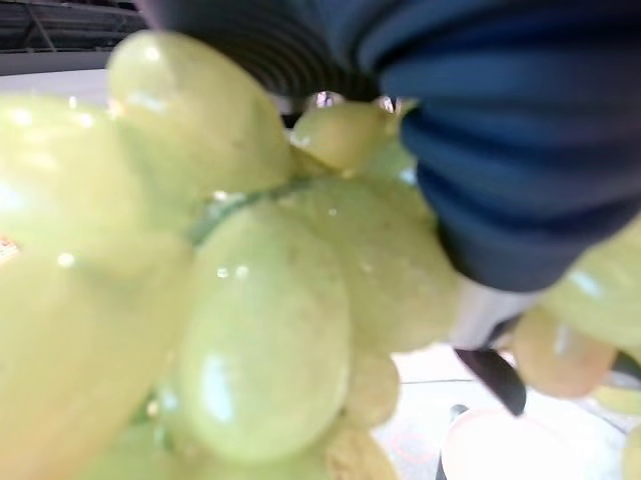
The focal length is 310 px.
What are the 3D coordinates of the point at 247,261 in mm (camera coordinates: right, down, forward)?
(-14, 0, 57)

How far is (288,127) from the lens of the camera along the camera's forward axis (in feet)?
0.339

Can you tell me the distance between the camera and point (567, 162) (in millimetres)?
46

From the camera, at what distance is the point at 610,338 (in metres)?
0.077

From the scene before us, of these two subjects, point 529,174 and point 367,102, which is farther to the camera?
point 367,102

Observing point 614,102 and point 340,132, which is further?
point 340,132

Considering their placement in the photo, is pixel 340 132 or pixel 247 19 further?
pixel 340 132

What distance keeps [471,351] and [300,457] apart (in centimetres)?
5.0

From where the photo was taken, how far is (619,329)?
0.074 m

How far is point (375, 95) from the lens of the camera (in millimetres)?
87

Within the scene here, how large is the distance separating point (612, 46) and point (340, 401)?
0.223 feet

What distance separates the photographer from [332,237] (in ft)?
0.201

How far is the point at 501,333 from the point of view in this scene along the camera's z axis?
75mm

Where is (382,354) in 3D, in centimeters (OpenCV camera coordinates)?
(1.2, 2.1, 7.0)

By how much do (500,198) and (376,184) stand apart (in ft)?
0.086

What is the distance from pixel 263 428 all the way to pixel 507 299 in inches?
2.17

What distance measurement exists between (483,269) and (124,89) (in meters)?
0.074

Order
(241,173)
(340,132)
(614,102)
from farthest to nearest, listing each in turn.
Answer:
(340,132) → (241,173) → (614,102)

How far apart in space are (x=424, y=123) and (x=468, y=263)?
28 mm

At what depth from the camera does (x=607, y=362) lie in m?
0.080

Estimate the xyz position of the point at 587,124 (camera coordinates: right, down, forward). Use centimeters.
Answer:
(3.5, -1.9, 4.3)

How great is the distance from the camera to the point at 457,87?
0.154 ft

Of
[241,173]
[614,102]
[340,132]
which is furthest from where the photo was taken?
[340,132]
